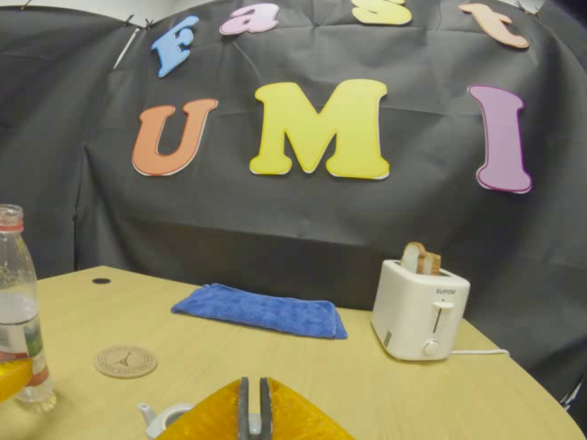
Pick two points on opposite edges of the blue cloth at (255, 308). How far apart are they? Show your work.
Physical size ≈ 35.2 cm
Edges: (186, 298), (341, 322)
Size in the image = √((341 − 186)² + (322 − 298)²) = 157 px
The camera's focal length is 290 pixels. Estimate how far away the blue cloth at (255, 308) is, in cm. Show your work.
Distance = focal length × physical size / size in the image = 290 × 35.2 / 157 = 65.0 cm
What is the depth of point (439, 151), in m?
0.516
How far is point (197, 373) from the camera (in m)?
0.371
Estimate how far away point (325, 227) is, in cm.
67.5
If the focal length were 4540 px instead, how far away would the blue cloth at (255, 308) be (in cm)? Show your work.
Distance = focal length × physical size / size in the image = 4540 × 35.2 / 157 = 1017.9 cm
